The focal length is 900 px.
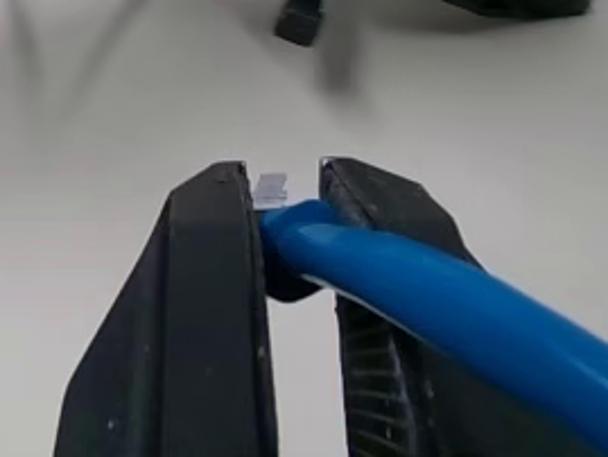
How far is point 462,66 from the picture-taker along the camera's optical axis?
0.866 ft

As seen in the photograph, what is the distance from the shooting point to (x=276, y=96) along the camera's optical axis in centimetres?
26.9

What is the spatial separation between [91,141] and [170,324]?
0.214 meters

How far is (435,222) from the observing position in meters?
0.081

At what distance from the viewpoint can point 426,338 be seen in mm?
67

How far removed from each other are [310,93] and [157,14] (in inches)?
2.82

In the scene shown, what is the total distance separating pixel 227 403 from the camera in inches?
2.45

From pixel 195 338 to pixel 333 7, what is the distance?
23.5 cm

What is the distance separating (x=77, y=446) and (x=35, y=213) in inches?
8.10

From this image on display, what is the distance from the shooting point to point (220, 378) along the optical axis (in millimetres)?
64

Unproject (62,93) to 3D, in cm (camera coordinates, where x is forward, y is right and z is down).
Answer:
(28.7, -8.0, -4.4)

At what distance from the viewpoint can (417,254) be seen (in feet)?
0.226

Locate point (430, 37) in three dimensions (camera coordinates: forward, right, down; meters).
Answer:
(0.273, 0.038, -0.058)

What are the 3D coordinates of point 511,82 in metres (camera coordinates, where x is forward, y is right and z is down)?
(0.258, 0.058, -0.041)

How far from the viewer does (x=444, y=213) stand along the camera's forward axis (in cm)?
8.3

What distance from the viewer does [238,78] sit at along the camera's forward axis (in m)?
0.277
